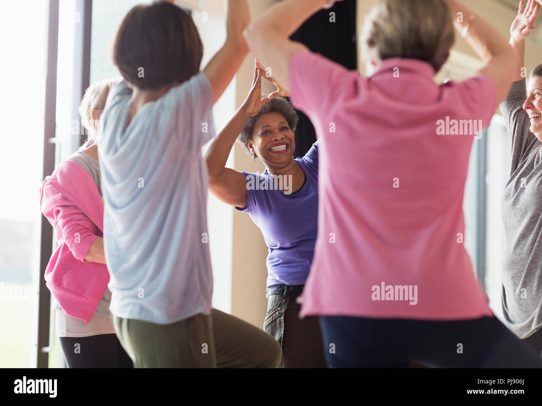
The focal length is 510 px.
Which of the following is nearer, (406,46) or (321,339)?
(406,46)

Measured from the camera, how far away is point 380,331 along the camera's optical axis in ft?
3.71

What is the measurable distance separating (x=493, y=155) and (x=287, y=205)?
195 inches

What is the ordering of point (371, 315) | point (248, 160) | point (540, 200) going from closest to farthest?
point (371, 315), point (540, 200), point (248, 160)

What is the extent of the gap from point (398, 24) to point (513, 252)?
4.49ft

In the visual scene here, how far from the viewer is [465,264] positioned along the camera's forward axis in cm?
117

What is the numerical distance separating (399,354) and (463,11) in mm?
961

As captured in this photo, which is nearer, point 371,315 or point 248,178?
point 371,315

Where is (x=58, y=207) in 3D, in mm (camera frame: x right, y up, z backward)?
(-804, -15, -1937)

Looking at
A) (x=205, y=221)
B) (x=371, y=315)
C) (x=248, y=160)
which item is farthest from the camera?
(x=248, y=160)

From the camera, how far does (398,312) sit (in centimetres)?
112

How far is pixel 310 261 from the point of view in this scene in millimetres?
2124

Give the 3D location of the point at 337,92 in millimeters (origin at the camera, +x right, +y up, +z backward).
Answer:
(148, 246, -1144)

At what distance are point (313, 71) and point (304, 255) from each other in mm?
1095

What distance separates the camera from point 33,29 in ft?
9.80

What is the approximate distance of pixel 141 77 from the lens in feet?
4.41

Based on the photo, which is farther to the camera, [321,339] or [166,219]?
[321,339]

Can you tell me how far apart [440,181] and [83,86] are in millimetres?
2571

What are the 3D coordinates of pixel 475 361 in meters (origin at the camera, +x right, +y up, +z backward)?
(0.48, -0.37, -1.21)

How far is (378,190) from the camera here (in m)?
1.13

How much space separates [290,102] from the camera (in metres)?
2.86

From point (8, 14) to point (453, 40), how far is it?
2.68 metres

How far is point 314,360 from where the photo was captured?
2.10 m
